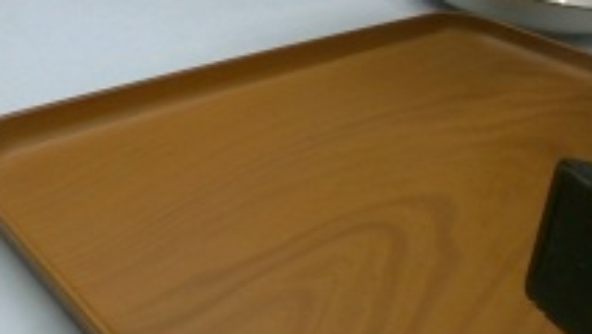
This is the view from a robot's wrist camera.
Operator: Could you estimate how far pixel 307,190 is from the camera in meters? Answer in JSON.
Robot: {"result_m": 0.24}
Operator: Guess how far pixel 173,165 is from the lens. (in meters) Answer in JSON.
Robot: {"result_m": 0.24}
Operator: What is the depth value of pixel 582,327 in meters? Answer in JSON.
Robot: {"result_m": 0.09}
Operator: Using depth, how far is pixel 307,190 from pixel 257,304 in meters? Answer in JSON.
Robot: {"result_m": 0.07}
Operator: I wonder if pixel 257,304 is further away from the camera than pixel 262,93. Answer in JSON.
Robot: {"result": false}
Operator: Estimate depth: pixel 496,307. (in meters) Answer in JSON.
Robot: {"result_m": 0.20}
Operator: Quick one: depth of pixel 476,299 in meters? Answer in JSON.
Robot: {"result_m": 0.20}
